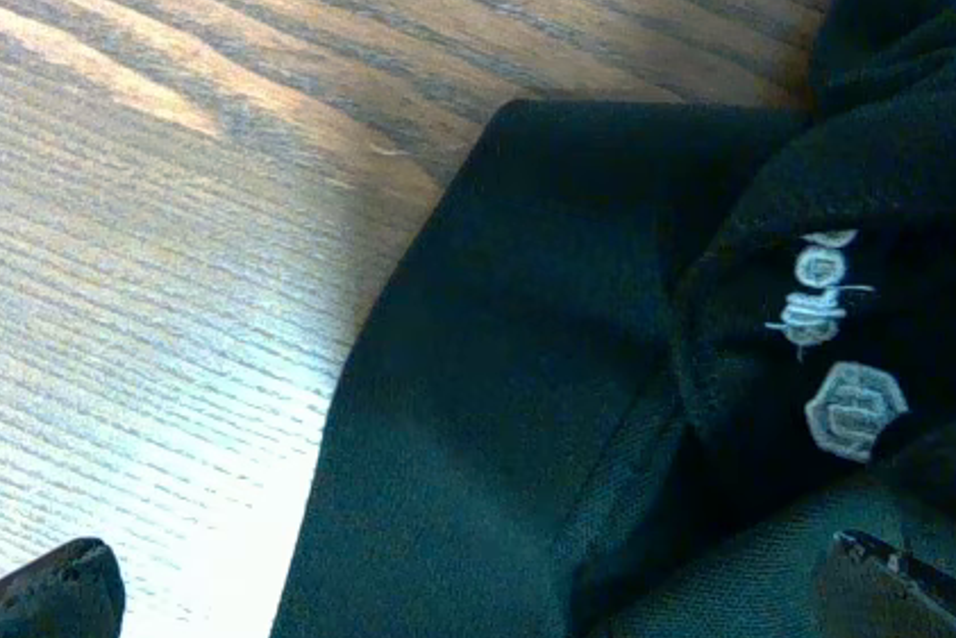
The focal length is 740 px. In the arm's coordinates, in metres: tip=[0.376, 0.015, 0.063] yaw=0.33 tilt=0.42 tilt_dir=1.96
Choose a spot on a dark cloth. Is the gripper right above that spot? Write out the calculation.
Dark cloth: at (582, 502)
Spot straight below the gripper: (473, 462)
Offset right in the picture: about 0.022 m
Offset up in the picture: about -0.007 m
Picture right, in the arm's axes = (cos(yaw), sin(yaw)) = (cos(0.33), sin(0.33)) = (0.946, 0.324)
Picture up, in the arm's axes = (-sin(yaw), cos(yaw)) = (-0.324, 0.946)
Move = offset right * picture right + offset up * picture up = 0.022 * (0.946, 0.324) + (-0.007) * (-0.324, 0.946) = (0.023, 0.001) m
Target = tip + move = (0.376, 0.015) + (0.023, 0.001) = (0.399, 0.016) m
Distance to move = sqrt(0.023^2 + 0.001^2) = 0.023 m
Lined up (within 0.02 m)? 0.023 >= 0.02, so no
